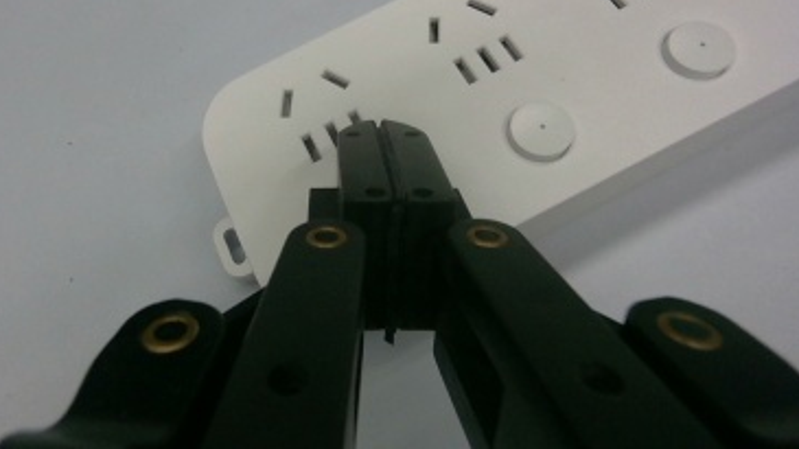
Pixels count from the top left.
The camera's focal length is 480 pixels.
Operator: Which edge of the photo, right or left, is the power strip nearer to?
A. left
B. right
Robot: B
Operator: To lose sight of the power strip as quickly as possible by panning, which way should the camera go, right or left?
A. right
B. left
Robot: B
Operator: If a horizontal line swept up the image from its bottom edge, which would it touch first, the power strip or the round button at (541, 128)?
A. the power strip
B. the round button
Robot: B
